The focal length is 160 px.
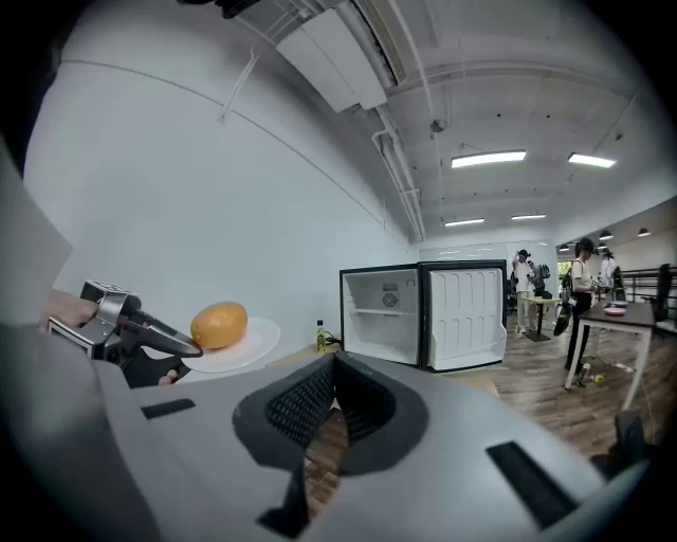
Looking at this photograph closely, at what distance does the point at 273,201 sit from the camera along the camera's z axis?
79.4 cm

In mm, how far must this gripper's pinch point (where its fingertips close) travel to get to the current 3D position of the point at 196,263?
660

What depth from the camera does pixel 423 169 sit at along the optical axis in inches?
103.03

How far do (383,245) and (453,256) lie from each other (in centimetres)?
301.5

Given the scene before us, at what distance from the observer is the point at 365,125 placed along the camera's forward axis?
1.823 meters

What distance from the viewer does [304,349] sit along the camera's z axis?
0.880 meters

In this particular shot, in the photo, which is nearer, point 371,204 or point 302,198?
point 302,198

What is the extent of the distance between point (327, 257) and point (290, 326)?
55.7 cm

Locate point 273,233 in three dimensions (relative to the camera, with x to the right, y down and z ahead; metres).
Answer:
(-0.347, -0.199, 0.791)

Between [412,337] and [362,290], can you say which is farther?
[362,290]

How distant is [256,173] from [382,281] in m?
0.892

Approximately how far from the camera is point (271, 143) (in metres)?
0.763

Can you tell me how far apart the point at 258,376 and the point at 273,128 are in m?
1.227

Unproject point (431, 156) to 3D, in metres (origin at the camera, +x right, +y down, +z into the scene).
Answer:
(1.634, -2.057, 2.251)

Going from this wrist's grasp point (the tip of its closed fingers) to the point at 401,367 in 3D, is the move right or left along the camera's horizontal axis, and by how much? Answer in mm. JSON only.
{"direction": "right", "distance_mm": 44}

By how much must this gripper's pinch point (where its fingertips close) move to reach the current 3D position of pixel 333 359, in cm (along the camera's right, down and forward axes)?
(0.3, 0.7, -0.6)

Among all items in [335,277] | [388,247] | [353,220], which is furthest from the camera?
[388,247]

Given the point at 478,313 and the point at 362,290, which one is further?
the point at 362,290

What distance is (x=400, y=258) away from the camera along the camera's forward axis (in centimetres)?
325.9

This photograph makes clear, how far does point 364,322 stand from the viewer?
91.9cm

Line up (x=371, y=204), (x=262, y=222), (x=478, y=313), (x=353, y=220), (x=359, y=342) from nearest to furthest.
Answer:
(x=478, y=313)
(x=262, y=222)
(x=359, y=342)
(x=353, y=220)
(x=371, y=204)

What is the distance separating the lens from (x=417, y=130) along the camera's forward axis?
1812 millimetres

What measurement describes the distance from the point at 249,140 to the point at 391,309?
1.199 meters

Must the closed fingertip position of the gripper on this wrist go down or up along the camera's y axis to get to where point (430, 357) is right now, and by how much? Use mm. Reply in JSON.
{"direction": "down", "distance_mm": 264}

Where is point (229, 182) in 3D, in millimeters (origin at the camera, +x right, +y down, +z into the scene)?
(-501, -403, 584)

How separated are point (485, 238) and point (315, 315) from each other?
4.984m

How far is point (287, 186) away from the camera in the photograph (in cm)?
87.7
